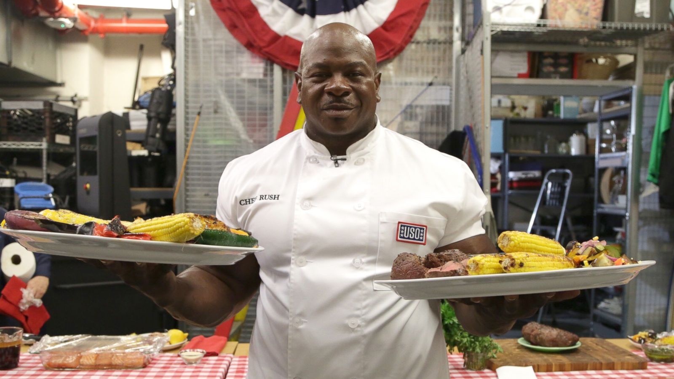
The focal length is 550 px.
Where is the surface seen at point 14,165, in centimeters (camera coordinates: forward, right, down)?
(590, -348, -26)

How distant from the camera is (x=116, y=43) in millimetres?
8055

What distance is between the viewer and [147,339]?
2336 mm

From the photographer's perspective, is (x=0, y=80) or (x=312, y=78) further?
(x=0, y=80)

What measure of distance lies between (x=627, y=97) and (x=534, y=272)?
4.41 metres

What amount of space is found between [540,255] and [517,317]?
150 millimetres

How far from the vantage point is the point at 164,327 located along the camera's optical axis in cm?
468

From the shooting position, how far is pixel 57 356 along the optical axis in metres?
2.08

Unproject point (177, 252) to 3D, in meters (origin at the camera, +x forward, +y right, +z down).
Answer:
(1.08, -0.31, 0.12)

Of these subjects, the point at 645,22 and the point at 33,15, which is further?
the point at 33,15

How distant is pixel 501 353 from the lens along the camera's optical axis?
223 centimetres

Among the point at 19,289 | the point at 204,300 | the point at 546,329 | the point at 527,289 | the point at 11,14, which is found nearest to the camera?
the point at 527,289

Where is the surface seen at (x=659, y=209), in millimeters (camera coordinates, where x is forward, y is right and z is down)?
(4309, 2536, 161)

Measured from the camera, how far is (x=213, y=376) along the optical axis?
202cm

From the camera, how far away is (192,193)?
3.85 meters

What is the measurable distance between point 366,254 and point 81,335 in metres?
1.55

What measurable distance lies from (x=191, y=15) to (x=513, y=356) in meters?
3.01

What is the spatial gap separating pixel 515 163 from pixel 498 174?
426 mm

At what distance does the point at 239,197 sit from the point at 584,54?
3.68m

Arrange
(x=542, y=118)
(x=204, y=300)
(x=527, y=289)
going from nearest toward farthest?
(x=527, y=289) → (x=204, y=300) → (x=542, y=118)

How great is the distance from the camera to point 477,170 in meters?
3.47

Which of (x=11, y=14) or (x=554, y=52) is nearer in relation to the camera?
(x=554, y=52)

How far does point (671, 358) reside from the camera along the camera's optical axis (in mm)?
2230
